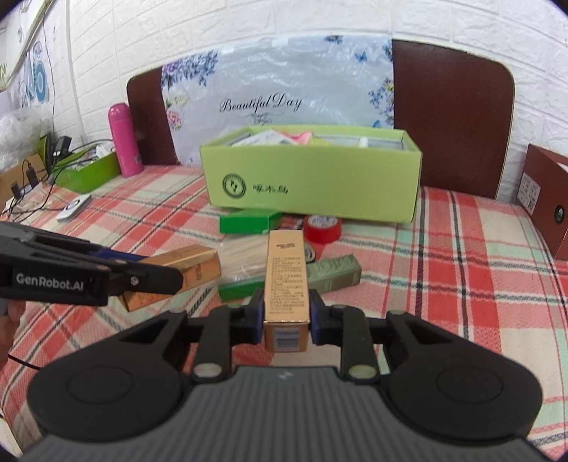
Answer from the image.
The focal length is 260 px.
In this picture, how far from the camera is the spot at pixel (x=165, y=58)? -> around 477 mm
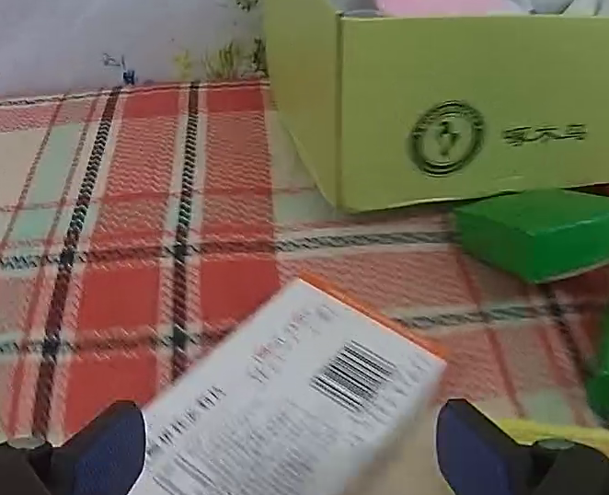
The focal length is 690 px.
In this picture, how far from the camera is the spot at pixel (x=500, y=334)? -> around 264 mm
